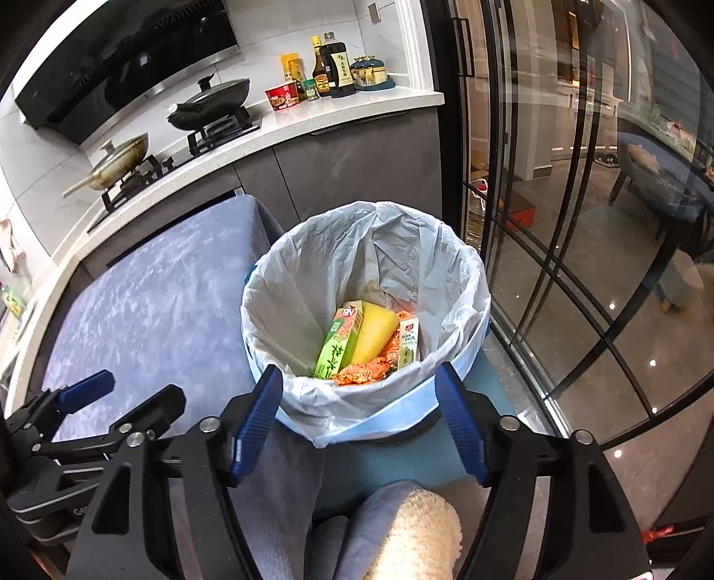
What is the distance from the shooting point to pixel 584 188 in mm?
399

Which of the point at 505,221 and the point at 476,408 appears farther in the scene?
the point at 505,221

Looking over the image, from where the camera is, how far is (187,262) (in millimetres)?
377

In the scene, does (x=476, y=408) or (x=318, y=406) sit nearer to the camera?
(x=476, y=408)

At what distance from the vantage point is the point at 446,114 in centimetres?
70.0

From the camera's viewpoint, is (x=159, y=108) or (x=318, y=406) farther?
(x=159, y=108)

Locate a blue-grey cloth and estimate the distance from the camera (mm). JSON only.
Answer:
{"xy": [151, 312], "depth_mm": 321}

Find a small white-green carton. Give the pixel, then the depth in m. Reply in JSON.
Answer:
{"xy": [408, 341], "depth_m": 0.401}

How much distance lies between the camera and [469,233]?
106.4 cm

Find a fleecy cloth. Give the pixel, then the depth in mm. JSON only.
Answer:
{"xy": [414, 531], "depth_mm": 234}

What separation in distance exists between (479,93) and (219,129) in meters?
0.87

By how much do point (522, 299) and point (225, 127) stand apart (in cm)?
118.0

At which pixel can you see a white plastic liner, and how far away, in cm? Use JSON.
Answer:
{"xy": [312, 267], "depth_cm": 37.5}

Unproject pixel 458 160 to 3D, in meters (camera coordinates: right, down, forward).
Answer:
(0.350, -0.487, 0.836)

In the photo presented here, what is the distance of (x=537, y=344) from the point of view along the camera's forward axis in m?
0.79

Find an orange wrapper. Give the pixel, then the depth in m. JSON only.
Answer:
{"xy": [366, 370], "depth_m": 0.357}

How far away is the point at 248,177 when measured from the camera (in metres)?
0.68

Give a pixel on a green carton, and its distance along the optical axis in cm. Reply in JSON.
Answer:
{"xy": [337, 343], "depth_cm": 39.6}

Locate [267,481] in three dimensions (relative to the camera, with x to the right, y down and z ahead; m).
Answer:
(-0.070, 0.138, 0.171)

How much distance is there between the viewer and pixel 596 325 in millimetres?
474

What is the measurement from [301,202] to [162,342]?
0.63 m

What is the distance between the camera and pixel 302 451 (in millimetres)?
256

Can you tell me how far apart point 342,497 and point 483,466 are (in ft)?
1.36
